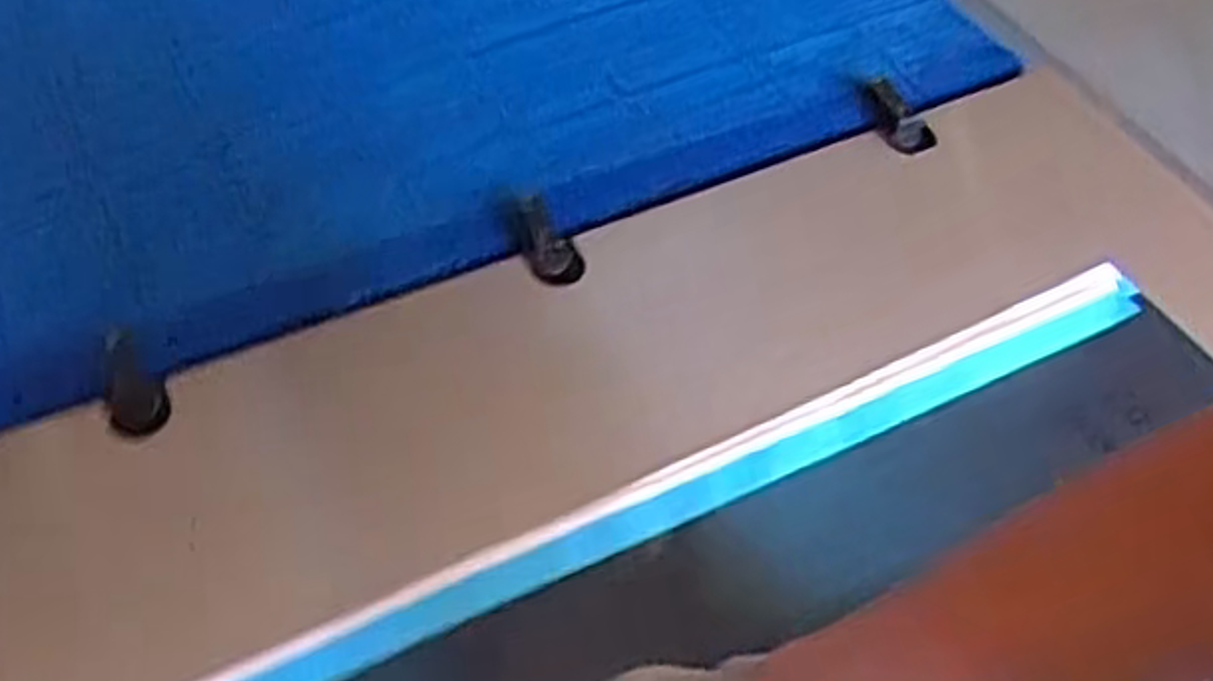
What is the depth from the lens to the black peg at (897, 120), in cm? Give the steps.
Edge pixels: (862, 78), (923, 152)
Actual span across the view ≈ 7.6 cm
Apparent span = √((923 − 862)² + (152 − 78)²) = 96 px
Focal length ≈ 1170 px
Depth = focal length × actual span ÷ apparent span = 1170 × 7.6 ÷ 96 = 92.6 cm
